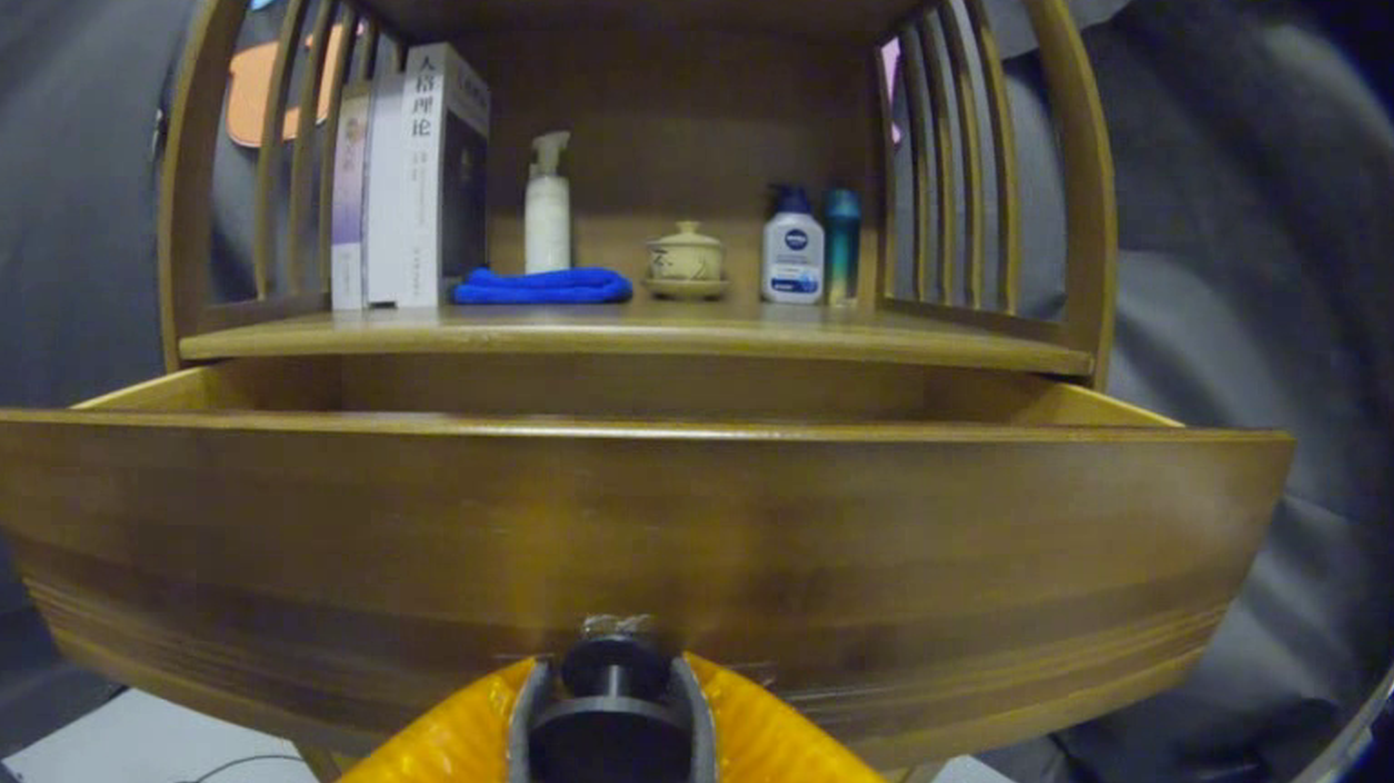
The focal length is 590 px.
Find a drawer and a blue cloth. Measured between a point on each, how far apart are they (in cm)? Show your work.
Drawer: at (317, 529), depth ≈ 14.1 cm
Blue cloth: at (567, 284), depth ≈ 46.2 cm
Offset in the image plane ≈ 17.4 cm
Depth offset = 46.2 - 14.1 = 32.1 cm
Total distance = sqrt(offset in the image plane^2 + depth offset^2) = sqrt(17.4^2 + 32.1^2) = 36.5 cm
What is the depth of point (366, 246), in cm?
43.8
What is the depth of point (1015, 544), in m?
0.147
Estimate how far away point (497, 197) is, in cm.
57.1
